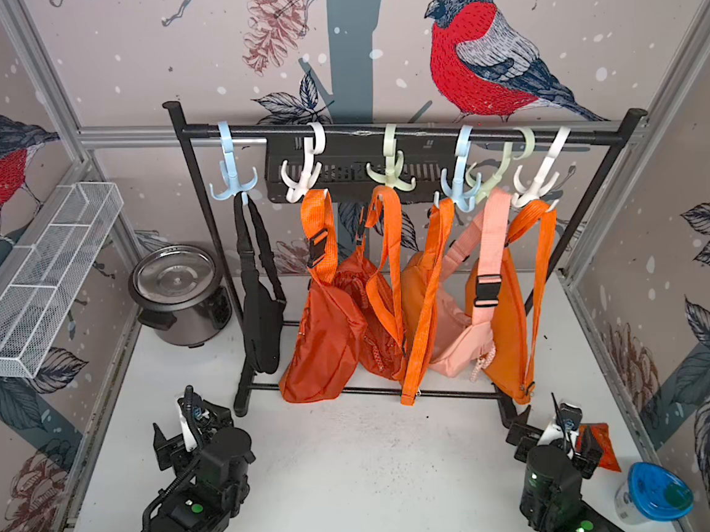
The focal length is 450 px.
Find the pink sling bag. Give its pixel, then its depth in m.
(465, 347), 0.859 m
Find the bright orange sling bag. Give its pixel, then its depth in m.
(512, 359), 0.899 m
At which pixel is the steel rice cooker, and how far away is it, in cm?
(183, 281), 102.2 cm
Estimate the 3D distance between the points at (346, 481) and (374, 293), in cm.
37.7
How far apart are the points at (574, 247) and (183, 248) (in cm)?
102.5
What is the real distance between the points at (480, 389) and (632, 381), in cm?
35.4
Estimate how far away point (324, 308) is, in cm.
83.1
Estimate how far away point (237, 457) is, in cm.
62.2
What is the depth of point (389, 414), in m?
0.97
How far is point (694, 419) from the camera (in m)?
0.83
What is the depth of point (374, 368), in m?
0.97
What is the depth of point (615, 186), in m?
1.03
